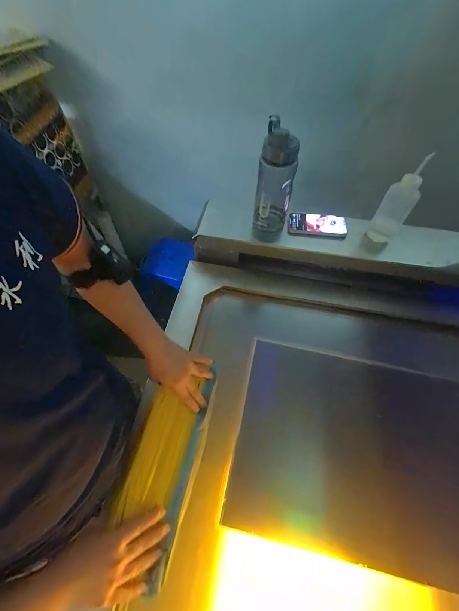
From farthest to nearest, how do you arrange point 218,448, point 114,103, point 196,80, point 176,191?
point 176,191 → point 114,103 → point 196,80 → point 218,448

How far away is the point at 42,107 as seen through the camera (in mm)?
1153

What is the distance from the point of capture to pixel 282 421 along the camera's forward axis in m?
0.657

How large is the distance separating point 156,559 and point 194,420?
0.220m

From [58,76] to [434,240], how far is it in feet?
4.837

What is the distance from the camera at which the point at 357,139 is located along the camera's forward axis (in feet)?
2.464

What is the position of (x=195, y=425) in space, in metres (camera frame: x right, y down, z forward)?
(-0.070, 0.247, 0.560)

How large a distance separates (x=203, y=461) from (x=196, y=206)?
108.0 centimetres

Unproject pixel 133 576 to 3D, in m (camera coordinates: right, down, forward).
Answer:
(-0.147, 0.417, 0.417)

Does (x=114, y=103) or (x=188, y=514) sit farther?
(x=114, y=103)

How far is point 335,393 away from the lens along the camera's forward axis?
0.663m

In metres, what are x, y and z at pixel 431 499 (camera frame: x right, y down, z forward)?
(0.416, 0.400, 0.559)

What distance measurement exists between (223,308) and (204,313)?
2.20 inches

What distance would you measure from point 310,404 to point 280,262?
1.275 feet

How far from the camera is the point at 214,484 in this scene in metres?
0.541

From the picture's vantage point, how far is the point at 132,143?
1150mm

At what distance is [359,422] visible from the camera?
0.633 metres

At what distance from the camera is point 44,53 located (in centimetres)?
96.4

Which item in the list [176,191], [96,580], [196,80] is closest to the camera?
[96,580]

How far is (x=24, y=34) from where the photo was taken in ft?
3.056

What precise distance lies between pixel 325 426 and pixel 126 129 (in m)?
1.271

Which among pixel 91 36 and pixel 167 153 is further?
pixel 167 153

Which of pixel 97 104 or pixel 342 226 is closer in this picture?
pixel 342 226
